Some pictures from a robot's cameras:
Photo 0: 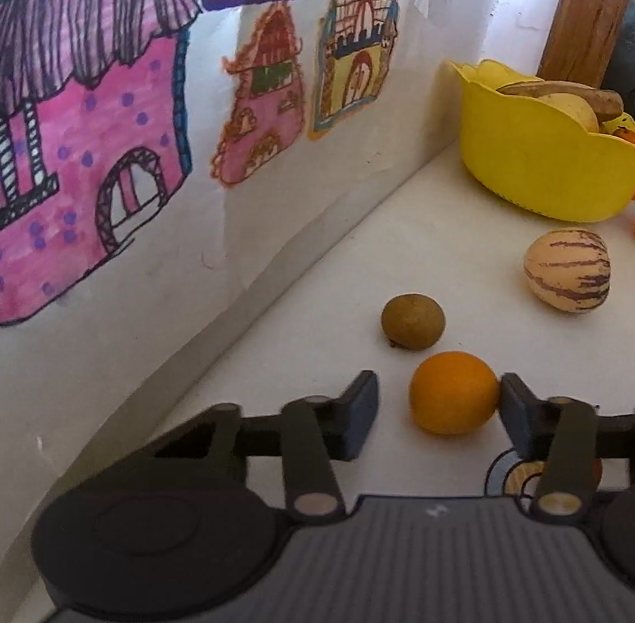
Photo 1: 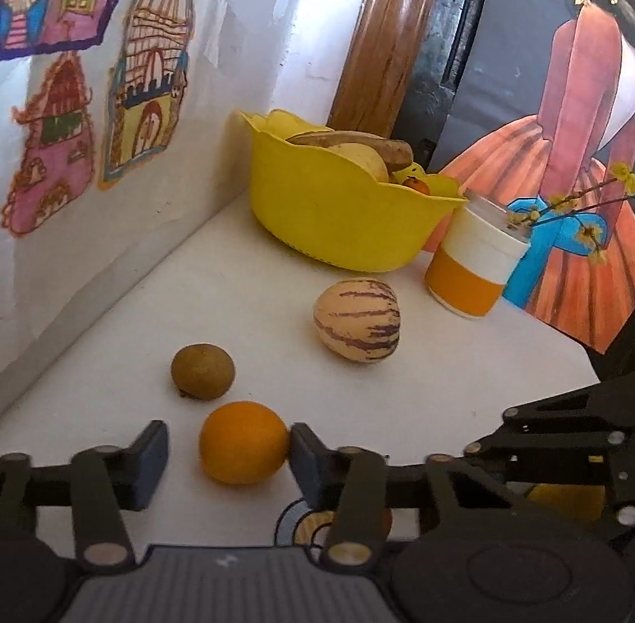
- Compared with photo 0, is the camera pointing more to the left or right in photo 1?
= right
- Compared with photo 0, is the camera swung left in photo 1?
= no
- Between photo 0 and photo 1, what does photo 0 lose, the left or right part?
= right
